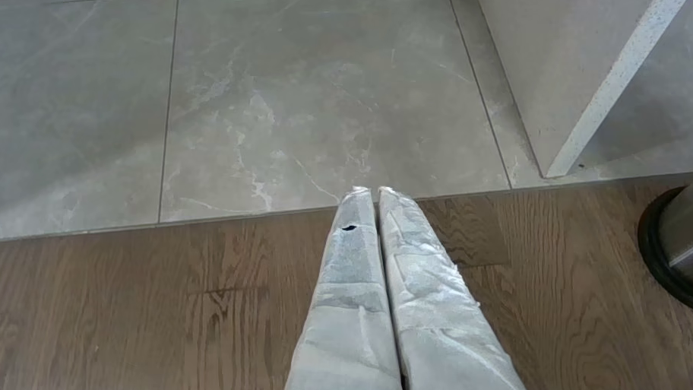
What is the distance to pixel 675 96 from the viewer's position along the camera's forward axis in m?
0.982

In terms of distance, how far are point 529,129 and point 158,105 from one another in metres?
0.699

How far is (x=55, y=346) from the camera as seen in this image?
71.1 cm

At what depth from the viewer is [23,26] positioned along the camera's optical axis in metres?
1.089

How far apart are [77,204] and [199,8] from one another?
20.88 inches

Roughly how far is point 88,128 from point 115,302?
0.371 m

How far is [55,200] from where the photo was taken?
2.782 ft

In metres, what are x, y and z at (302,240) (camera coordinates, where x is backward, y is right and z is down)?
(-0.811, -0.074, 0.076)

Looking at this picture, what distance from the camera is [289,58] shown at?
1.038 m

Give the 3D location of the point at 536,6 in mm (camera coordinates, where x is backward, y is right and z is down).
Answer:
(-851, 311, -309)

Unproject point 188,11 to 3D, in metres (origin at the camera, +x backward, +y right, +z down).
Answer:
(-1.120, -0.351, -0.406)

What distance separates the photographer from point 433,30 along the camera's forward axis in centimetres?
108.7

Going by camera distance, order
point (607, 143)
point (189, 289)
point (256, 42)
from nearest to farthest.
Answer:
1. point (189, 289)
2. point (607, 143)
3. point (256, 42)

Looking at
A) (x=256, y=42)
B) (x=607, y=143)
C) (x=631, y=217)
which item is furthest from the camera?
(x=256, y=42)

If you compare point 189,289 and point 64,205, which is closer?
point 189,289

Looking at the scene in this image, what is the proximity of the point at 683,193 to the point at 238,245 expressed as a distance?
68.8 cm

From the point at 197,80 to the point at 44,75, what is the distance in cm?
31.7

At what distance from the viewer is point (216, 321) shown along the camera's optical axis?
2.416ft

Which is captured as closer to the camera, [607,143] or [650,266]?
[650,266]

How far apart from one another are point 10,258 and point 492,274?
780 mm

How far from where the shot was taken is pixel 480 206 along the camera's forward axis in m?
0.849

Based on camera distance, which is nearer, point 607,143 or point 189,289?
point 189,289

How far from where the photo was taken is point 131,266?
78.3 cm
